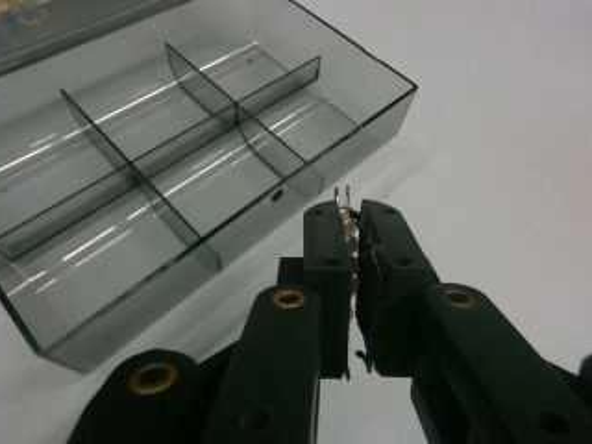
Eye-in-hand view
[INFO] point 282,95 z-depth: 22.2cm
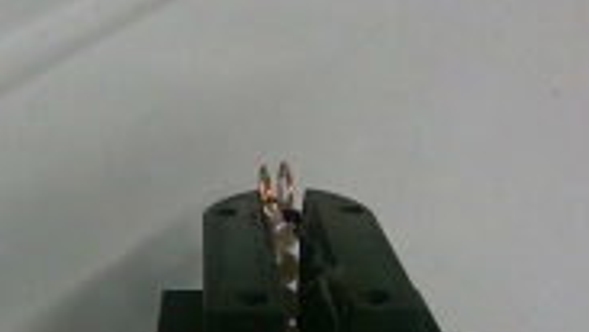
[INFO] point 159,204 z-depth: 13.5cm
